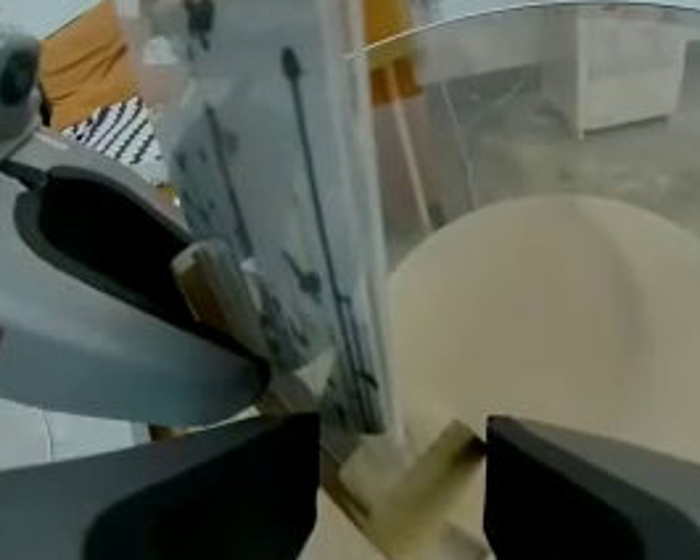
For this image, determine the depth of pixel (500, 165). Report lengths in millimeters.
497 mm.
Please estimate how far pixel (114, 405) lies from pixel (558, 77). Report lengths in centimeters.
52.5 cm.
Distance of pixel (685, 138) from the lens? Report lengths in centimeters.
33.6 cm.
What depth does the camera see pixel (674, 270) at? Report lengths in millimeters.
358 mm.
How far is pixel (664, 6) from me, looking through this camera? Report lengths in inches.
11.4 in.
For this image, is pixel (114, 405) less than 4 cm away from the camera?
No.
